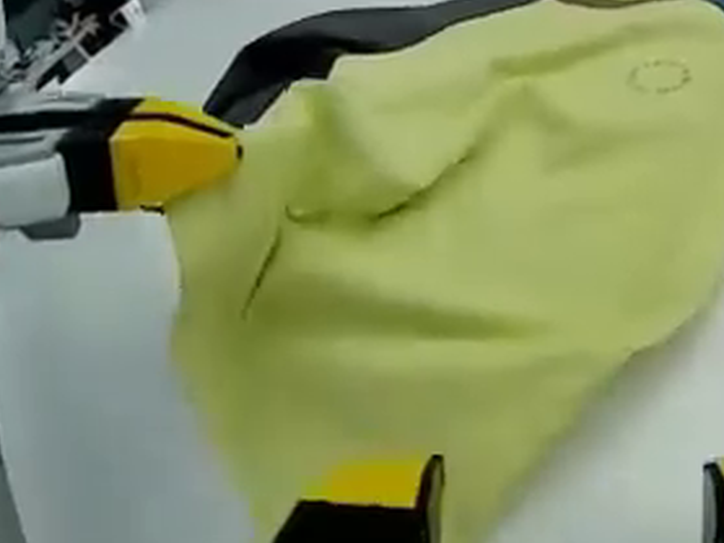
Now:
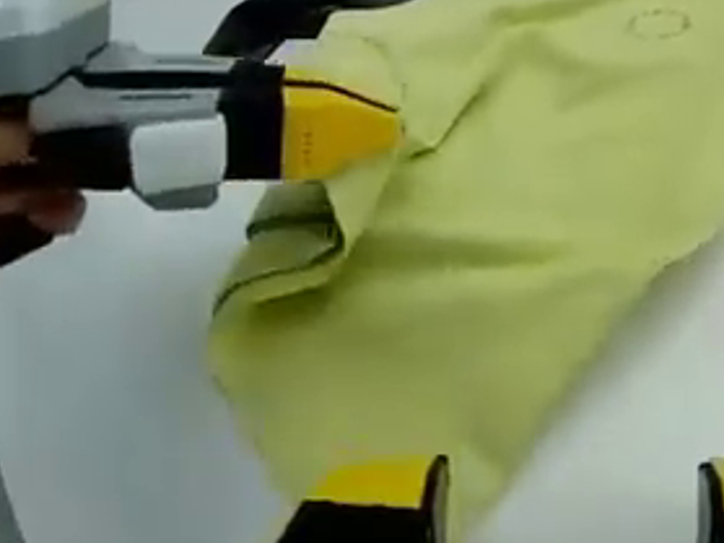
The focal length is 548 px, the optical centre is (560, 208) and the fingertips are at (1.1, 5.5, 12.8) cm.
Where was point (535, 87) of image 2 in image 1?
[525, 147]
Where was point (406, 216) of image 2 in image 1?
[386, 279]
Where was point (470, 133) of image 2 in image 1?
[458, 196]
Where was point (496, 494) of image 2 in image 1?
out of view
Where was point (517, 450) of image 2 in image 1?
[484, 522]
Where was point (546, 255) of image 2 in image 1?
[525, 331]
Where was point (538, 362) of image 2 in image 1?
[510, 438]
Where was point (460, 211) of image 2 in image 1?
[443, 278]
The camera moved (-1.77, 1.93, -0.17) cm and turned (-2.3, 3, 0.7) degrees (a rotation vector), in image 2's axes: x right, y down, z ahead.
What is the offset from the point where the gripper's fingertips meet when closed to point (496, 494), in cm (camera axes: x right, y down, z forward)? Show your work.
Same point in image 1: out of view, so can't triangulate
Estimated depth ≈ 13.7 cm
Right of the camera ≈ -1.8 cm
Down from the camera ≈ 8.0 cm
Offset = (right, down, depth) − fingertips = (-1.8, 8.0, 13.7) − (1.1, 5.5, 12.8) = (-2.9, 2.5, 0.9) cm
Would closing now pinch that exact spot? no
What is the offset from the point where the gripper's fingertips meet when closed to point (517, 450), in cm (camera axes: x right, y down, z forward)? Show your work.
Same point in image 1: (484, 522)
Lens distortion: too large to triangulate
Estimated depth ≈ 14.5 cm
Right of the camera ≈ -1.2 cm
Down from the camera ≈ 6.9 cm
Offset = (right, down, depth) − fingertips = (-1.2, 6.9, 14.5) − (1.1, 5.5, 12.8) = (-2.3, 1.4, 1.7) cm
Would closing now pinch that exact spot? no
